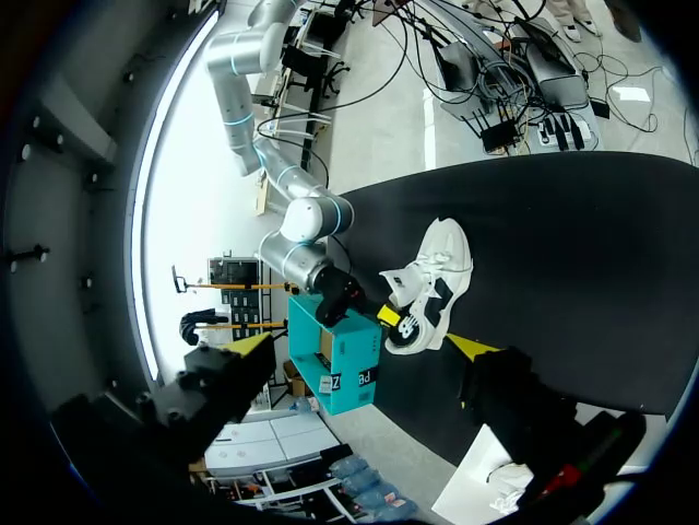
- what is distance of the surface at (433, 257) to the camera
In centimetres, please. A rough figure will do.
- Somewhere near 40 centimetres.
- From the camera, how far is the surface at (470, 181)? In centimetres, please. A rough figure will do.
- I'd estimate 40 centimetres.
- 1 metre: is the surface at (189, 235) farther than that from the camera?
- yes
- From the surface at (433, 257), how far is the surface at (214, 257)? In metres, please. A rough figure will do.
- Approximately 2.91 metres.
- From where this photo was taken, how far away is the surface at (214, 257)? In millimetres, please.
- I'd say 2572 millimetres.
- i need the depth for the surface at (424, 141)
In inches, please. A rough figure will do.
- Around 58 inches.
